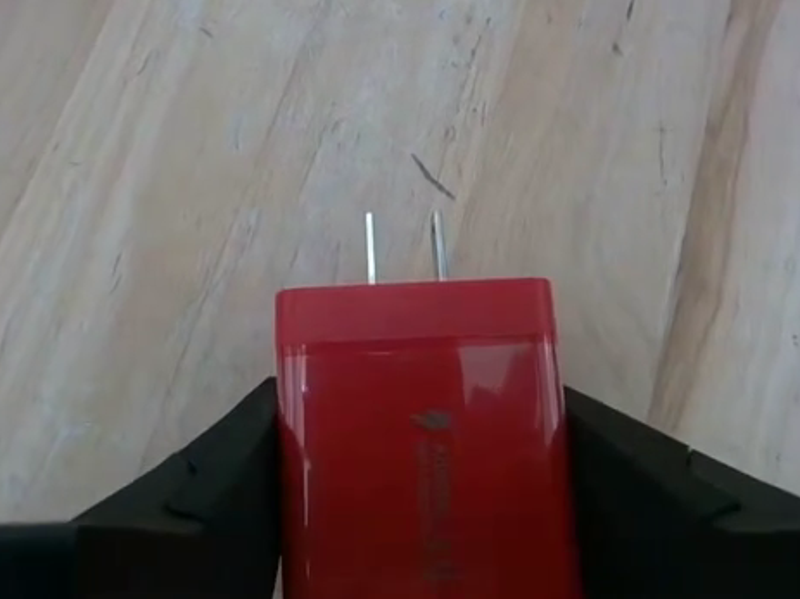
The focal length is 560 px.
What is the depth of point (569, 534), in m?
0.084
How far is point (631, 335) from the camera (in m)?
0.104
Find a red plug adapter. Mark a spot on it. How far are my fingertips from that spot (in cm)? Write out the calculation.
Where the fingertips would meet: at (410, 401), depth ≈ 11.0 cm
Red plug adapter: at (429, 511), depth ≈ 8.3 cm
Ahead = object depth - fingertip depth = 8.3 - 11.0 = -2.7 cm
Right of the fingertips ≈ 0.0 cm
Down from the fingertips ≈ 1.2 cm
Distance = √(ahead² + right² + down²) = √((-2.7)² + 0.0² + 1.2²) = 3.0 cm
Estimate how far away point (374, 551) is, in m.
0.083
